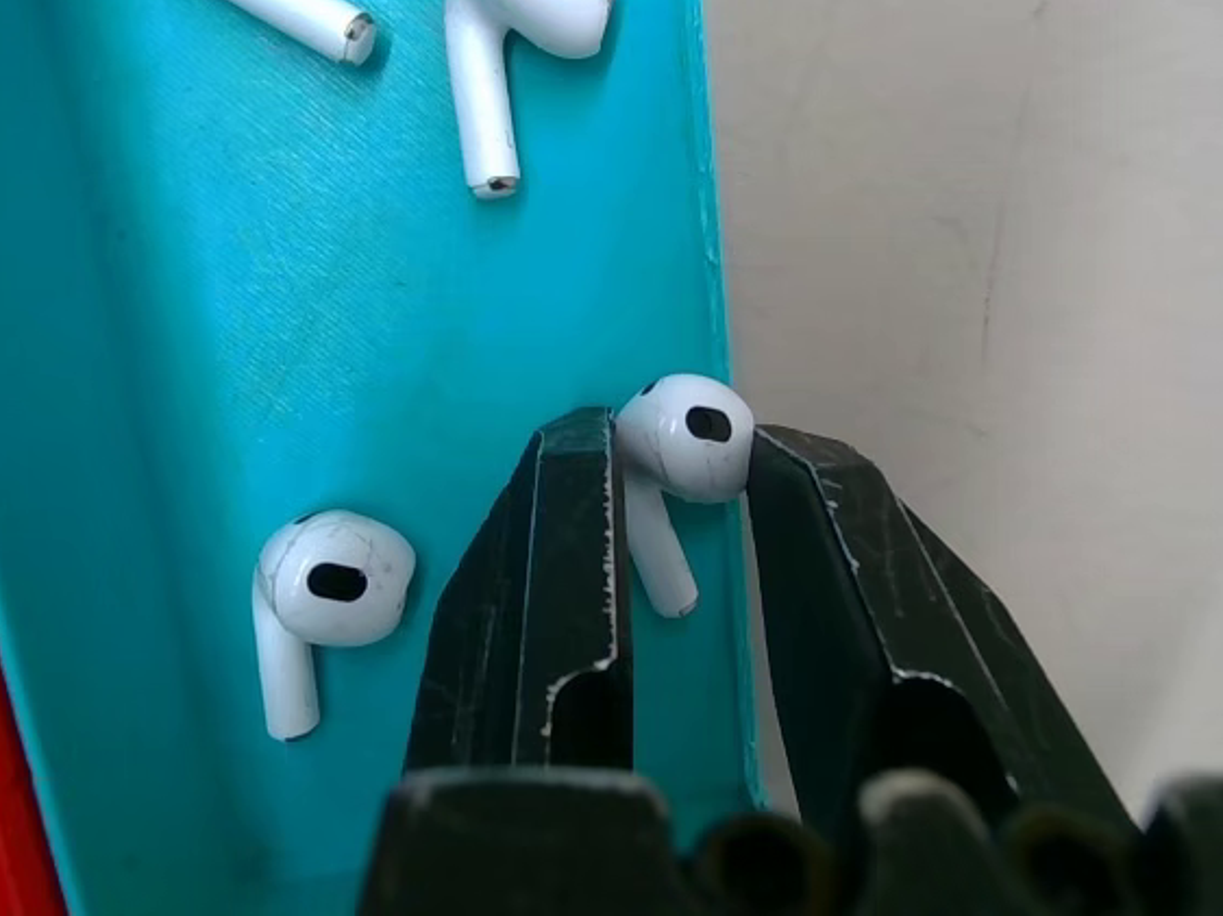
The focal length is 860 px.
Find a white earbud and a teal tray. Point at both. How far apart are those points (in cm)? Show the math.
White earbud: pixel (336, 568), depth ≈ 10.4 cm
Teal tray: pixel (233, 305), depth ≈ 10.6 cm
Offset in the image plane ≈ 3.5 cm
Depth offset = 10.6 − 10.4 = 0.2 cm
Straight-line distance = √(offset in the image plane² + depth offset²) = √(3.5² + 0.2²) = 3.5 cm
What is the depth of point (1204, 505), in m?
0.126
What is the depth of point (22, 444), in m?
0.086
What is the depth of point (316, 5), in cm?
9.6
